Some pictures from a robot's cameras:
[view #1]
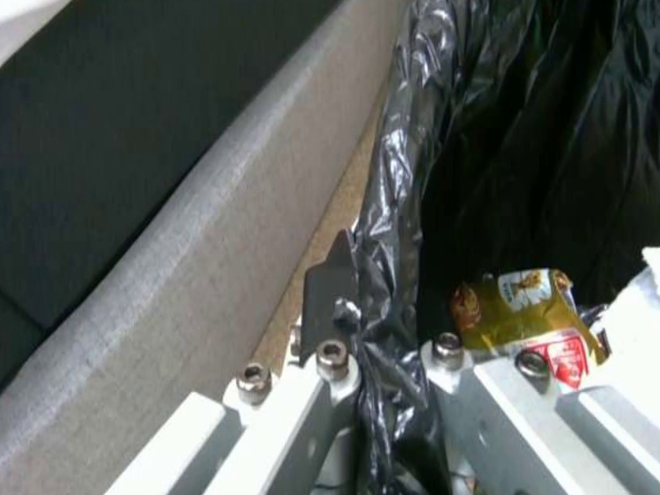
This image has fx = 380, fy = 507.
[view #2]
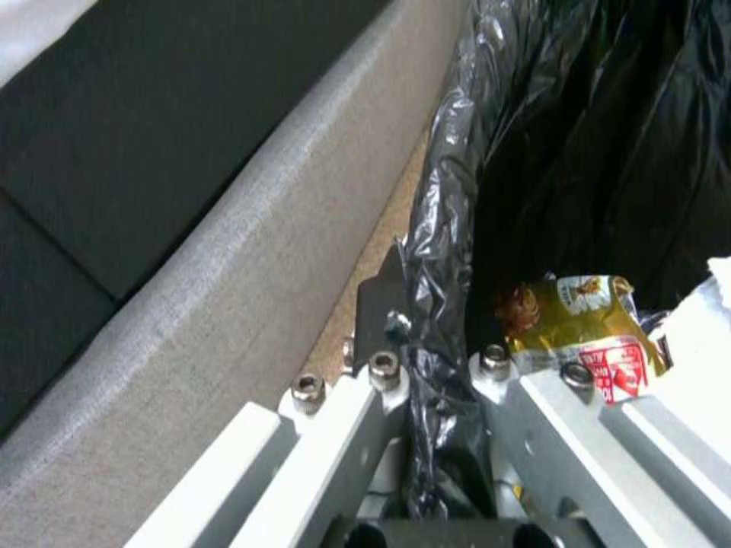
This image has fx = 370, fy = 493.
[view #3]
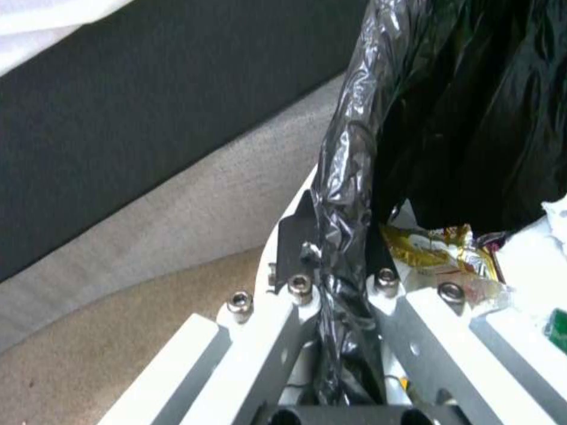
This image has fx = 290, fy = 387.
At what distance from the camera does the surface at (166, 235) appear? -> 0.350 m
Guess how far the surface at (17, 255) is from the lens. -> 0.270 m
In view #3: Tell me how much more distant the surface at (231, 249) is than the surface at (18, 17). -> 0.216 m
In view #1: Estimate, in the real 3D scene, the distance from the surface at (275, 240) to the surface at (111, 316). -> 0.181 m
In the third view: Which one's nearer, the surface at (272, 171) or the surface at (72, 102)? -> the surface at (72, 102)
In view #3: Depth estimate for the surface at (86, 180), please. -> 0.253 m
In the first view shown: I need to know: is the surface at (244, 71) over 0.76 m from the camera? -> no
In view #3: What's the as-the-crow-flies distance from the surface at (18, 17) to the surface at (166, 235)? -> 0.216 m
